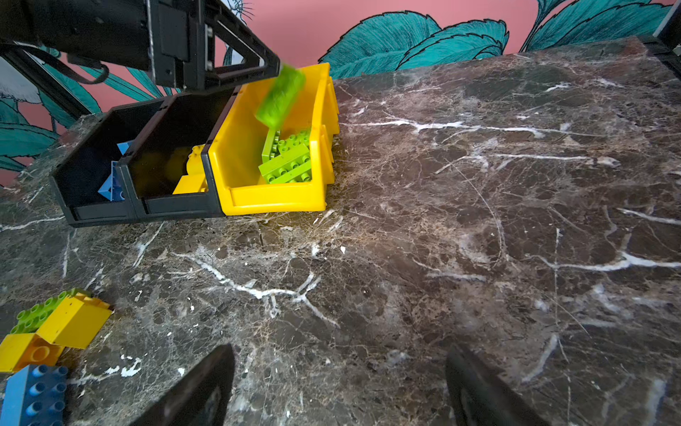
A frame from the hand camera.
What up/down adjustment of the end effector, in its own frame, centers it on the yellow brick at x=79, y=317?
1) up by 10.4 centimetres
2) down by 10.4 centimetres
2
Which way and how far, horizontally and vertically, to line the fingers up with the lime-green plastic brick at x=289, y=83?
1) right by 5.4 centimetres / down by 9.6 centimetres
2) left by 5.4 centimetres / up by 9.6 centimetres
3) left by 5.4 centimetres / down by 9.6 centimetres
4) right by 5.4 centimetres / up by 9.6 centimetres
2
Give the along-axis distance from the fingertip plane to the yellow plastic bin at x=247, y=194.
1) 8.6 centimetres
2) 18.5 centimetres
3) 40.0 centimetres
2
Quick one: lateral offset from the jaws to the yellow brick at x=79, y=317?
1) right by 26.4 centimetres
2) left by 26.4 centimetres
2
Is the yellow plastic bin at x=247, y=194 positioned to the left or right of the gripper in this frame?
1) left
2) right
1
